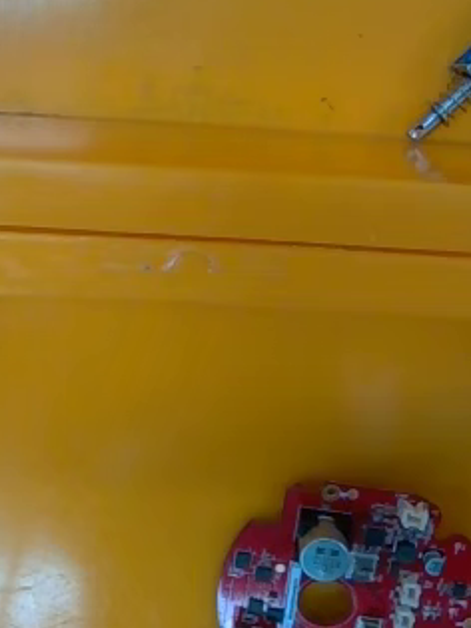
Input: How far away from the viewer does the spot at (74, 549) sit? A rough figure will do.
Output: The z-distance from the camera to the spot at (74, 549) is 0.27 m.
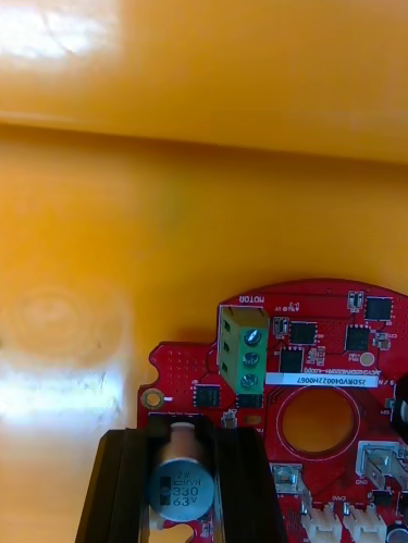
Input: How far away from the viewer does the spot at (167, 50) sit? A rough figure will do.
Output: The z-distance from the camera to the spot at (167, 50) is 0.09 m.
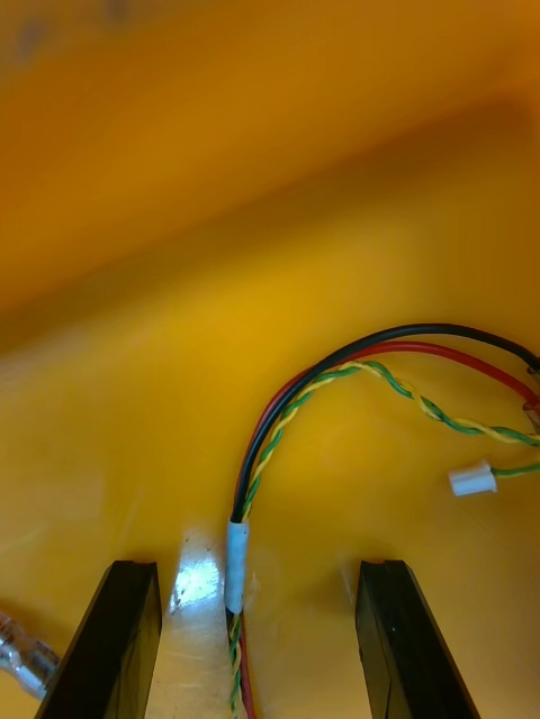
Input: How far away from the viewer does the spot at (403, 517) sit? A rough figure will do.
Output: The z-distance from the camera to the spot at (403, 517) is 0.10 m.
